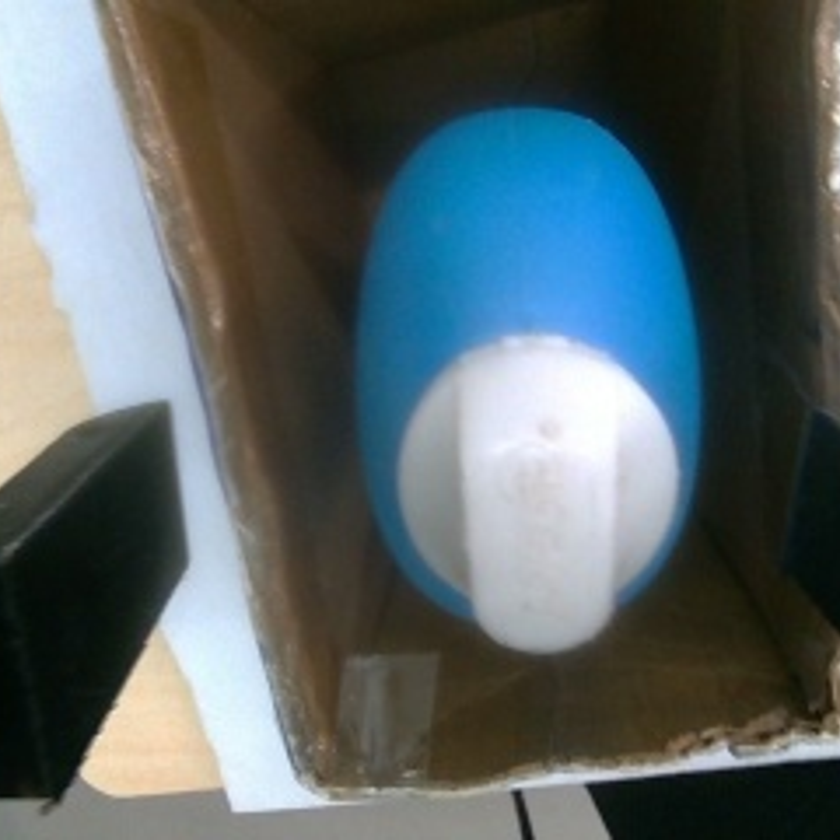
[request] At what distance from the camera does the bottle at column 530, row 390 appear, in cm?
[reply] 8.4
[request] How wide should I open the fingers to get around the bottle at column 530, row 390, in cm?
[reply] 5.1
